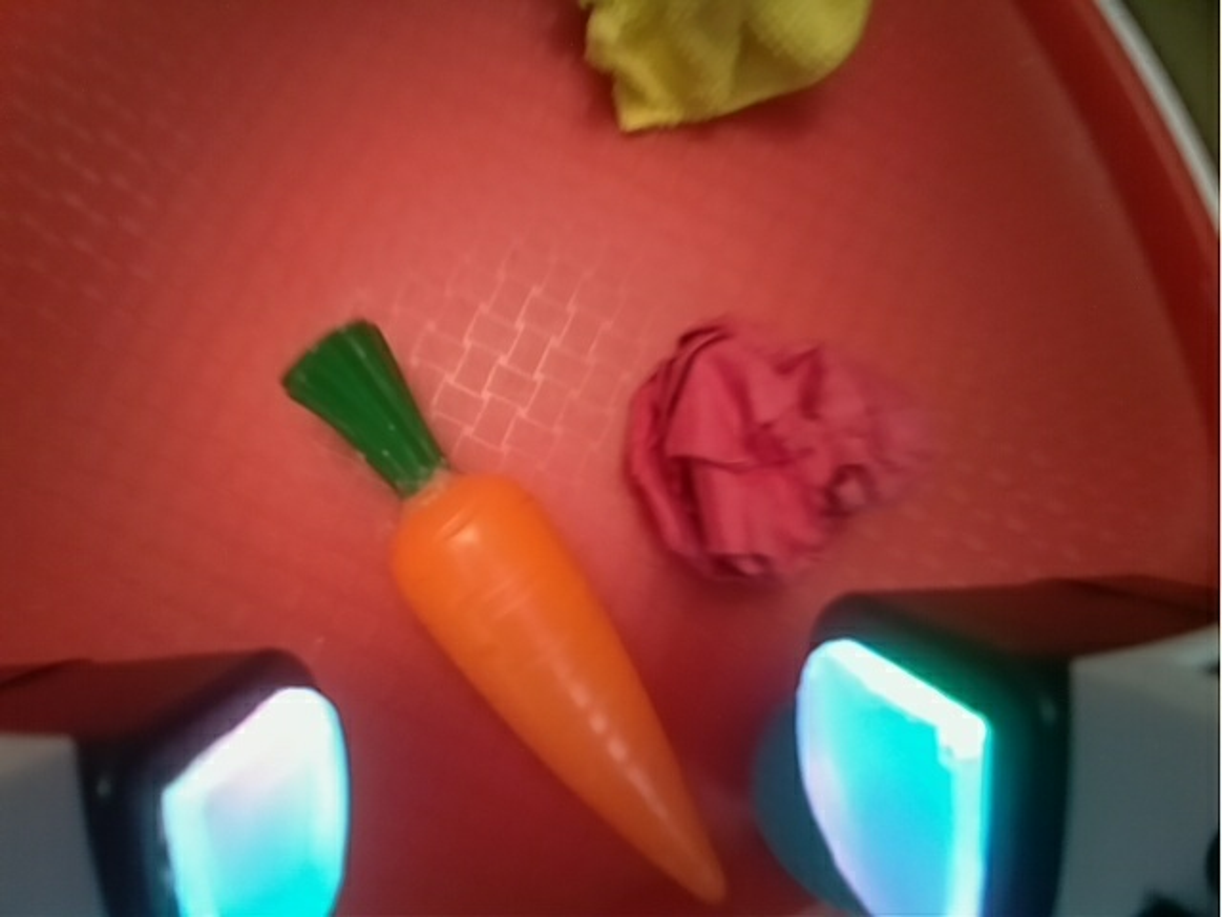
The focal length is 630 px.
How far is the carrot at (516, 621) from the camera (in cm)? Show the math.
True span ≈ 2.7 cm
Endpoints: (454, 663), (583, 577)
Span in pixels = √((583 - 454)² + (663 - 577)²) = 155 px
Depth = focal length × true span / span in pixels = 630 × 2.7 / 155 = 11.0 cm
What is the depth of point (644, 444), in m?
0.119
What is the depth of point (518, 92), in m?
0.137
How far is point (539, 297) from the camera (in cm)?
13.4
